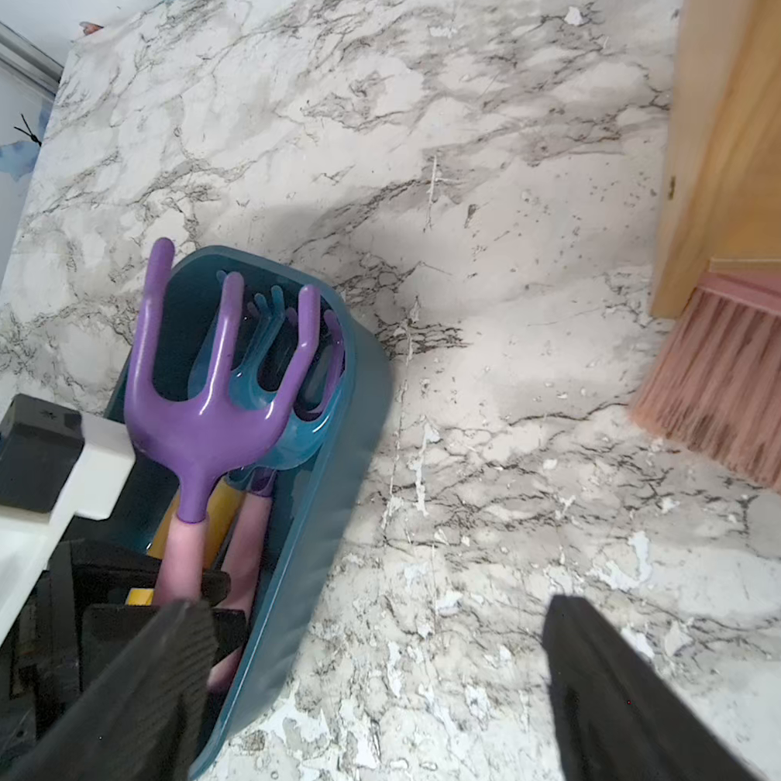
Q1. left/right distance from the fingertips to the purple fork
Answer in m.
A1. Left by 0.071 meters

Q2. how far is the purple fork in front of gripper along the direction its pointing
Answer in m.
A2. About 0.119 meters

